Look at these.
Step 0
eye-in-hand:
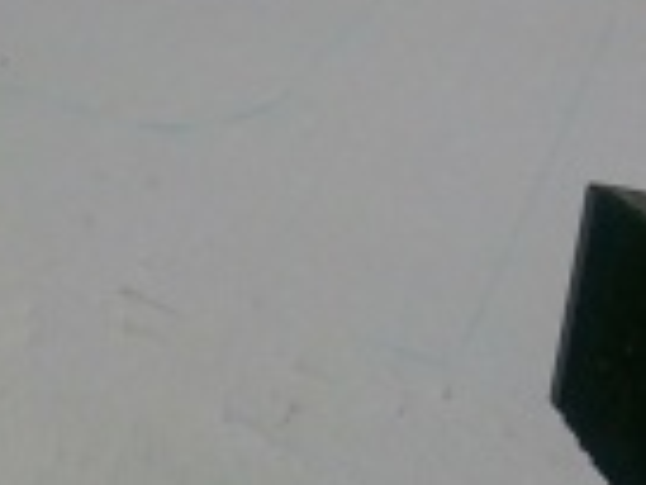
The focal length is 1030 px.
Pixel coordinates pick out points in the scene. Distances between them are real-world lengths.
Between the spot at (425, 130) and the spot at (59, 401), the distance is 13.9 cm.
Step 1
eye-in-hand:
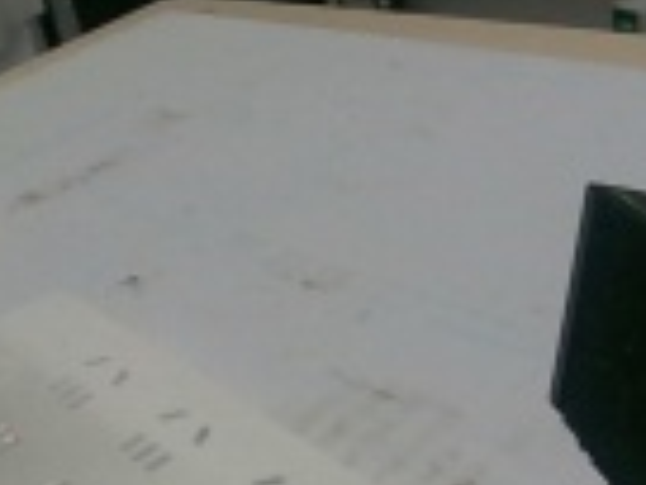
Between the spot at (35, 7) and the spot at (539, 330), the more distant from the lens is the spot at (35, 7).
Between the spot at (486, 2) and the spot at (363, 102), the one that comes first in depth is the spot at (363, 102).
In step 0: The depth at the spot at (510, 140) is 28.5 cm.
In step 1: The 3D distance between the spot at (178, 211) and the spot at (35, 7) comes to 162.4 cm.
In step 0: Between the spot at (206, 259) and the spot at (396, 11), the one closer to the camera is the spot at (206, 259).
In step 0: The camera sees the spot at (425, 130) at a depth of 28.2 cm.
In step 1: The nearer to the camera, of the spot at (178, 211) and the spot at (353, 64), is the spot at (178, 211).
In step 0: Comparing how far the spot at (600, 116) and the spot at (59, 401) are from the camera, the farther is the spot at (600, 116).
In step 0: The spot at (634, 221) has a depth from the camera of 10.8 cm.
